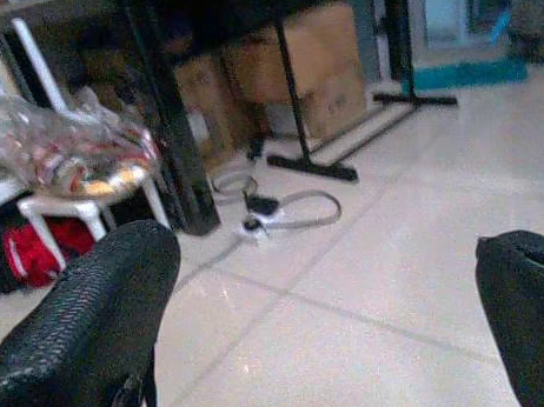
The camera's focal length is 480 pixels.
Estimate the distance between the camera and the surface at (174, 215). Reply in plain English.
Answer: The image puts the surface at (174, 215) at a depth of 4.4 ft.
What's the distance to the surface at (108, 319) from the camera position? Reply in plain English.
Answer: The camera sees the surface at (108, 319) at a depth of 0.2 ft.
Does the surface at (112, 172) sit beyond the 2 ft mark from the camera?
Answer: Yes
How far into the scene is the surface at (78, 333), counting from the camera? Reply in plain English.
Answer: The camera depth at the surface at (78, 333) is 0.2 ft.
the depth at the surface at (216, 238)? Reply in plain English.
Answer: Measured from the camera, the surface at (216, 238) is 4.2 ft away.
